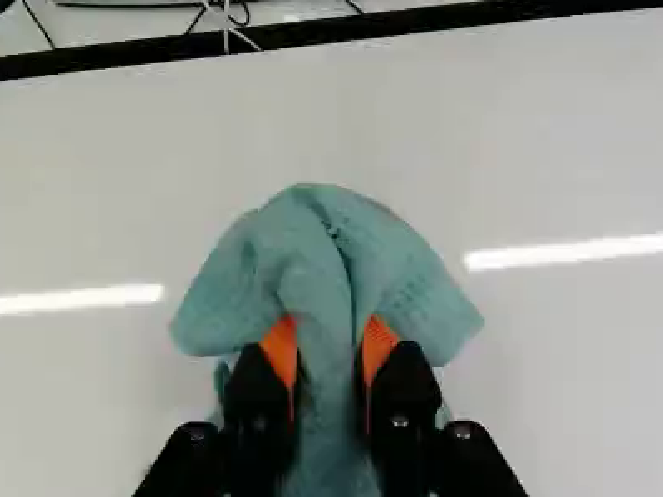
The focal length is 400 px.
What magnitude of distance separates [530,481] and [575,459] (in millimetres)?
30

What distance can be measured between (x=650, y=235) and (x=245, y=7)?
1.252ft

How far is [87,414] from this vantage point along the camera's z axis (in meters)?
0.237

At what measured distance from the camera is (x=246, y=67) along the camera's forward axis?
36.2cm

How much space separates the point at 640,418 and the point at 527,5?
37.0 centimetres

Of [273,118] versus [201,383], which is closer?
[201,383]

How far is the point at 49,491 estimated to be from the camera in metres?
0.219

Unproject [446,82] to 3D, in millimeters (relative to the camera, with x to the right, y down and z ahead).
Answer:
(99, -144, 351)

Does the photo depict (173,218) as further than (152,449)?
Yes

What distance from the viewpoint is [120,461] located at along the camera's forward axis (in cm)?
22.6

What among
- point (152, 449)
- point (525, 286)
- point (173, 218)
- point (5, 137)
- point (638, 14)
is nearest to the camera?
point (152, 449)

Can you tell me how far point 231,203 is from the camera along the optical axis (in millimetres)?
301

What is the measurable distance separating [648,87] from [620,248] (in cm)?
16.6

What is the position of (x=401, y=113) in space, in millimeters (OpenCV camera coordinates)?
(58, -112, 337)

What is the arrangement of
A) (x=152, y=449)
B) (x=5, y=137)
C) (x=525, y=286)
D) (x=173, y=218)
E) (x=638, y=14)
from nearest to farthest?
1. (x=152, y=449)
2. (x=525, y=286)
3. (x=173, y=218)
4. (x=5, y=137)
5. (x=638, y=14)

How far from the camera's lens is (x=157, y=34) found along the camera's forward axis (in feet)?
1.232

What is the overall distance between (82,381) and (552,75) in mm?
435

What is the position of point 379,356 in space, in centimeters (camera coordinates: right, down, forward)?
(1.6, 3.6, 13.0)

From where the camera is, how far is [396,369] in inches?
5.00

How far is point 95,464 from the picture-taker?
0.225m

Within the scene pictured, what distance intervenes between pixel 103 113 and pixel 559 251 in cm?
37.8

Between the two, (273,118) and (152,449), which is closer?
(152,449)

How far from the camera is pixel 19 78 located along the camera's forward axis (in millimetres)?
361
